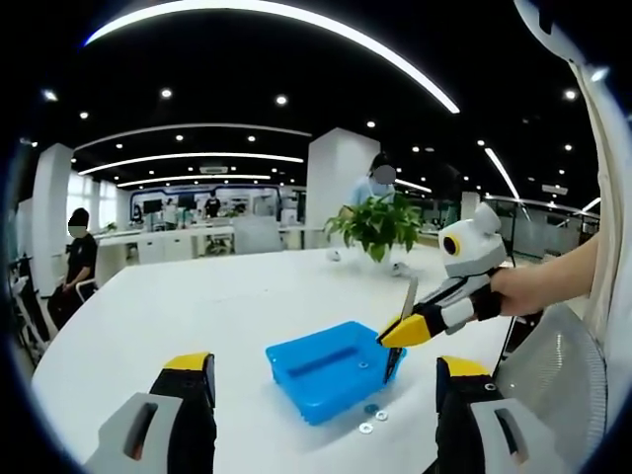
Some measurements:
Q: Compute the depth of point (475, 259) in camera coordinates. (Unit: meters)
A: 0.182 m
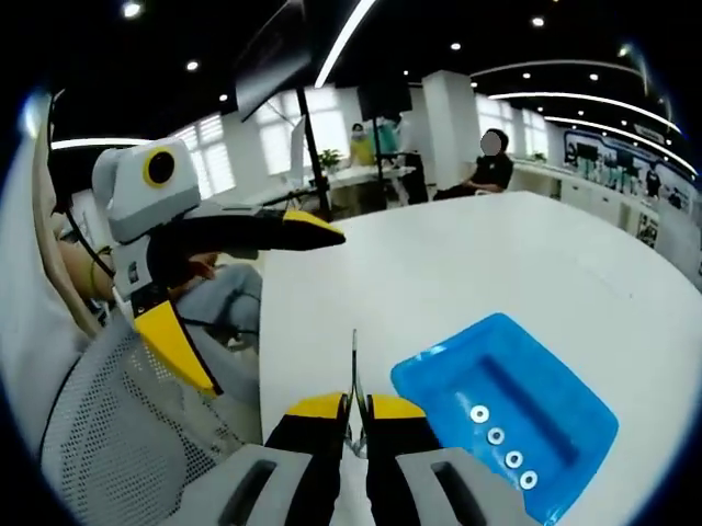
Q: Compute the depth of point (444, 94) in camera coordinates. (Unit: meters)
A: 2.601 m
